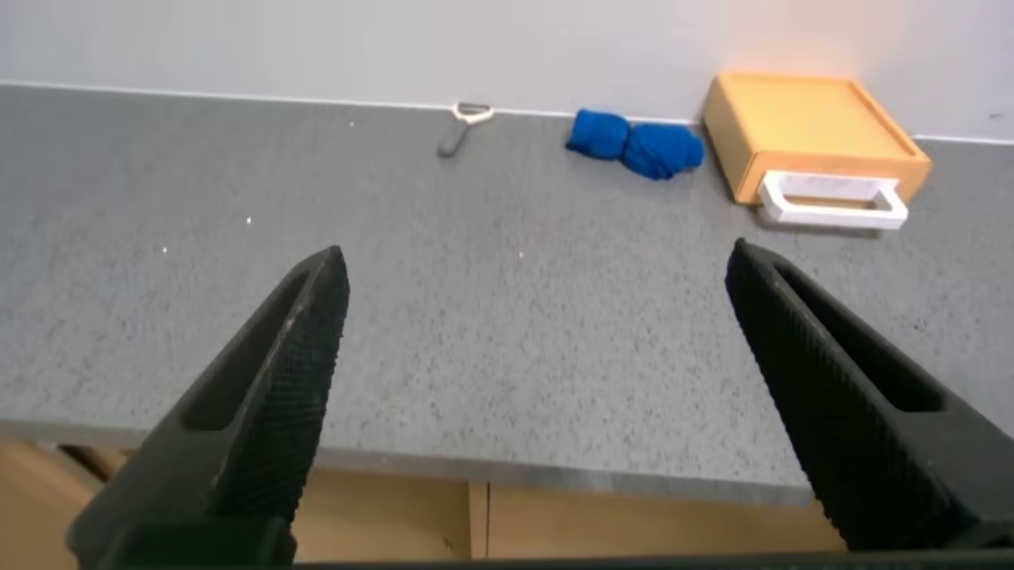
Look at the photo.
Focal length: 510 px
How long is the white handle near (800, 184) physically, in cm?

15.5 centimeters.

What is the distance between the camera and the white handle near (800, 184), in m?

That's 0.591 meters.

